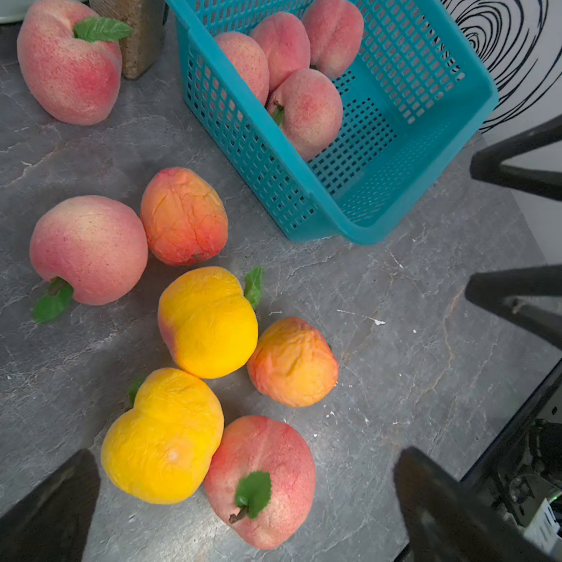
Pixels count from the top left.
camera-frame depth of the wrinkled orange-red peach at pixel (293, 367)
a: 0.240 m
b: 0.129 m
a: 0.240 m
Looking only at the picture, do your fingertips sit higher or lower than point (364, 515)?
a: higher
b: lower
a: higher
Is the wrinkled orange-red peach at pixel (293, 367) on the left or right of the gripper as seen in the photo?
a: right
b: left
a: right
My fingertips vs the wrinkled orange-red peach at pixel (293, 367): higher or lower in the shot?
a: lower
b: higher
a: lower
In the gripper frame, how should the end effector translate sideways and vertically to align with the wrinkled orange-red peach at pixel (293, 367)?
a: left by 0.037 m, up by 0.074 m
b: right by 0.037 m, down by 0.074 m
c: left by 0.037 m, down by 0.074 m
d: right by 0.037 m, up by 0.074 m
b: right by 0.037 m, down by 0.074 m
